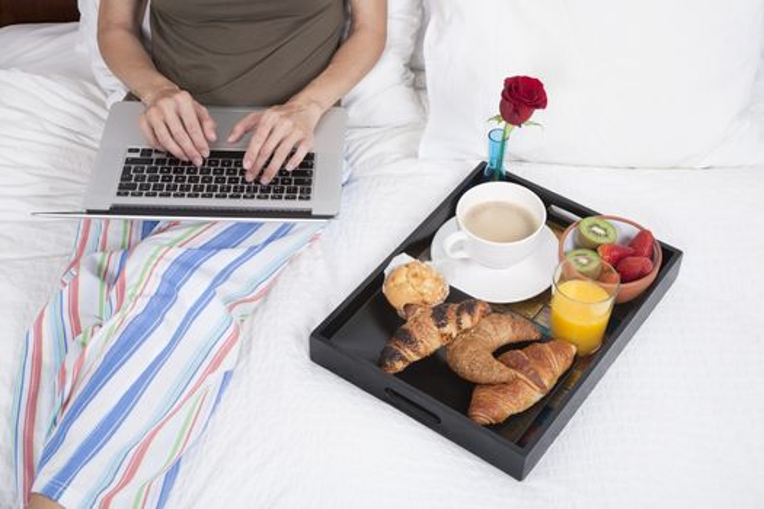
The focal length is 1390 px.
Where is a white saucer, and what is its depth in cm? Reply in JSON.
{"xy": [498, 278], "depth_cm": 179.0}
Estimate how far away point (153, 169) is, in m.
1.879
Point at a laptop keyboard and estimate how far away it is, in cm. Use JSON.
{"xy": [208, 178], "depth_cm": 185.8}
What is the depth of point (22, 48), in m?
2.256
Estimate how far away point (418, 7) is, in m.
2.071
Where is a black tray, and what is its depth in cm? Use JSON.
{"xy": [432, 373], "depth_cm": 170.2}
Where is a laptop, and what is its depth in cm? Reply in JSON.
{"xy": [213, 181], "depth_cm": 185.3}
